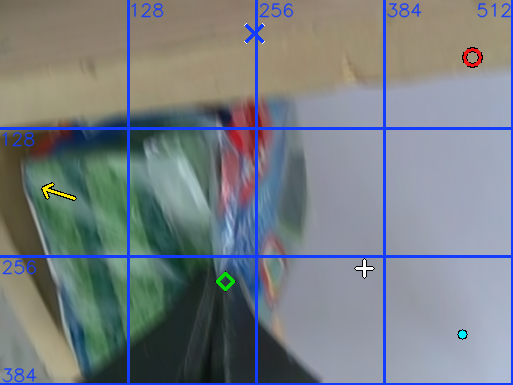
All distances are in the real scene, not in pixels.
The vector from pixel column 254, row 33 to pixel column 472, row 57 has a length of 43 mm.
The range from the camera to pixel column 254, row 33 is 114 mm.
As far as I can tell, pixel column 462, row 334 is 523 mm from the camera.
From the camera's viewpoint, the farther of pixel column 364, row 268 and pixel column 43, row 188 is pixel column 364, row 268.
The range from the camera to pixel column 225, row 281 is 135 mm.
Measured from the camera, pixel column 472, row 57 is 102 mm away.
